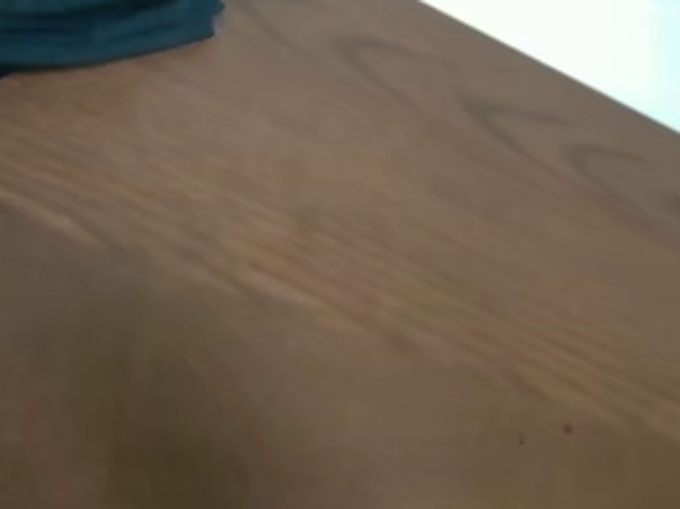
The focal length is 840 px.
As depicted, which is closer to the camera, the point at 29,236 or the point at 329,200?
the point at 29,236

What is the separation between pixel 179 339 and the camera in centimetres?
46.7

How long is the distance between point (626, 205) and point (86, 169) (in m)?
0.407

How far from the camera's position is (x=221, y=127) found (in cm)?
56.3

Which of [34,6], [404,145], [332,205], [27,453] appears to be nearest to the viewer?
[27,453]

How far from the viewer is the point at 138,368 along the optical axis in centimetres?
45.0

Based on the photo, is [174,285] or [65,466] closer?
[65,466]

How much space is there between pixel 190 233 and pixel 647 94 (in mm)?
455

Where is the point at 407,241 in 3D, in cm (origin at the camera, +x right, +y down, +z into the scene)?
(4.6, -0.8, 56.4)

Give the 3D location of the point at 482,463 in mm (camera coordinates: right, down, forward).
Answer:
(83, 123, 482)

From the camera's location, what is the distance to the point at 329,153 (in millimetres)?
585

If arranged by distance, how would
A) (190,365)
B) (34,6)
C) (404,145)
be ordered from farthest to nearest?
(404,145) → (34,6) → (190,365)

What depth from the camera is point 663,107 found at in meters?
0.752

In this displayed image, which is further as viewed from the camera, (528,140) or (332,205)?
(528,140)

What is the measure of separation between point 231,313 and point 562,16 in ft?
1.340

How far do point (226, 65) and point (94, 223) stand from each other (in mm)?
162

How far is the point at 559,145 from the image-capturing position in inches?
27.03

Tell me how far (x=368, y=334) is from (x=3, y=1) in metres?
0.256

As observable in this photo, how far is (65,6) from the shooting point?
52.1 centimetres

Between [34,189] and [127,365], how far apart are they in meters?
0.112

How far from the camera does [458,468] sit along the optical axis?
0.475 m

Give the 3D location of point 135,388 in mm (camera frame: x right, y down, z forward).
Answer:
(-98, 68, 443)

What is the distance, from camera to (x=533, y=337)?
1.816ft
